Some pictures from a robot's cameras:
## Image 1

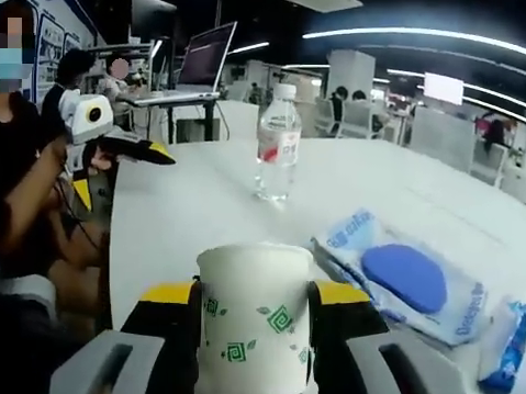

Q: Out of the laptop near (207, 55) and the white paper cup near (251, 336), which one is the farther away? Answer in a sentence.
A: It would be the laptop.
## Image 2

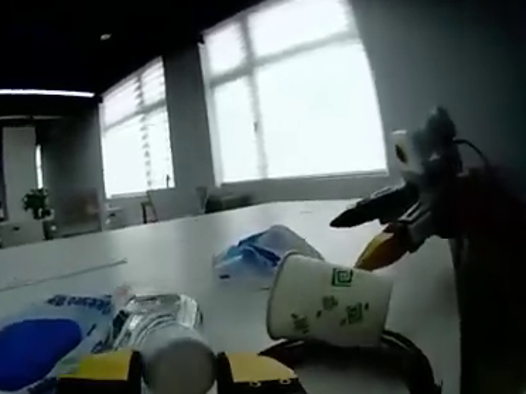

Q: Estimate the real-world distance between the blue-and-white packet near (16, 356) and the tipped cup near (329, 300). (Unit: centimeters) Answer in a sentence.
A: It comes to 24.2 cm.
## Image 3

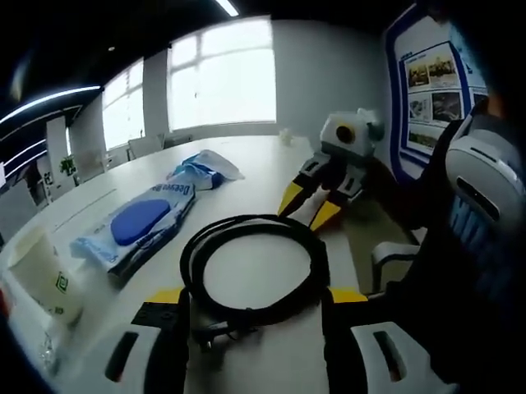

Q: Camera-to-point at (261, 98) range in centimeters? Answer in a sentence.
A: I'd estimate 202.8 cm.
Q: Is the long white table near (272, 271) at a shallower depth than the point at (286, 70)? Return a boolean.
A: true
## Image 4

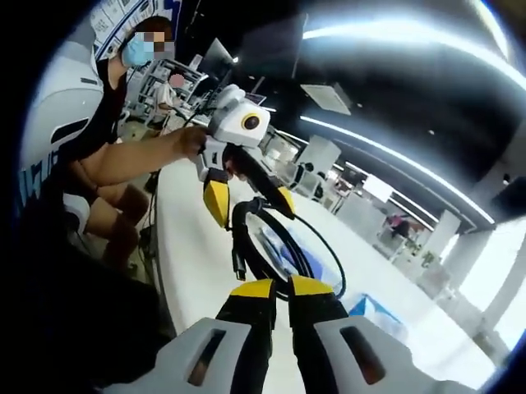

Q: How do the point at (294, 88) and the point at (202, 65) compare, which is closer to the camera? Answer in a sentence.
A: The point at (202, 65) is closer to the camera.
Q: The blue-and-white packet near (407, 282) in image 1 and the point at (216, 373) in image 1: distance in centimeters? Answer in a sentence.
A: The distance is about 20.3 cm.
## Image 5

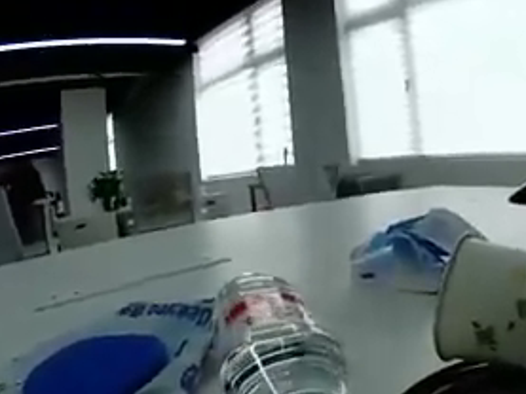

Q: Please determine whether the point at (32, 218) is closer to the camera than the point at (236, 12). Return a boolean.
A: true
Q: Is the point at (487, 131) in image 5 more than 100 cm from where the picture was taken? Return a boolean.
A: true
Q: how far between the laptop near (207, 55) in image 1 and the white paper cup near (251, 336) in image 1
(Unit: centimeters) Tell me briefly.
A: 81.2 cm or so.
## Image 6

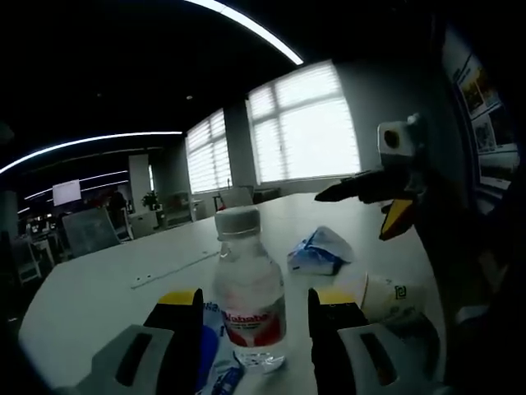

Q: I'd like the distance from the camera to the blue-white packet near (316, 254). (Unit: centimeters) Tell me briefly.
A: 32.5 cm, roughly.
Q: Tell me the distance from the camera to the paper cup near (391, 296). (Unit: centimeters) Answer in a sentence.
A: Its depth is about 12.8 cm.
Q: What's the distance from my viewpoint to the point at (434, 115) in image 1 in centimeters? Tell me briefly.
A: Somewhere near 109.3 cm.
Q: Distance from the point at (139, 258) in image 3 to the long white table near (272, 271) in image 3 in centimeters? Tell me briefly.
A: Approximately 14.0 cm.
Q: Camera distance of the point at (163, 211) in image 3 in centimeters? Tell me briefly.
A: Roughly 22.5 cm.
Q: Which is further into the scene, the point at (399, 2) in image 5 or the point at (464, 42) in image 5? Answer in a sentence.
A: I think the point at (399, 2) in image 5.
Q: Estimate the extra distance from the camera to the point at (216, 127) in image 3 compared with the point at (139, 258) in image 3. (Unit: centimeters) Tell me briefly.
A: Something like 216.5 cm.
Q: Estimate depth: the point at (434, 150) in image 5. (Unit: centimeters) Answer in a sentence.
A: The point at (434, 150) in image 5 sits about 251.5 cm away.
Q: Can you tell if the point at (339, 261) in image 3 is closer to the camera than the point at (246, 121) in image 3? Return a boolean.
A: true
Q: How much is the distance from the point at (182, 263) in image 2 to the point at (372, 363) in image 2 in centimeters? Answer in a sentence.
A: My estimate is 41.0 cm.
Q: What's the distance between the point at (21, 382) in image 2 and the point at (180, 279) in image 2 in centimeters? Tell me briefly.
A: 30.1 cm
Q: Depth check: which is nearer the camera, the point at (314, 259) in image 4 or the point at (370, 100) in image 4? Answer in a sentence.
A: The point at (314, 259) in image 4 is in front.
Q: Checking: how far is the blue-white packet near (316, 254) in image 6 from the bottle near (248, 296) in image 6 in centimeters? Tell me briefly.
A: Straight line: 25.1 cm.
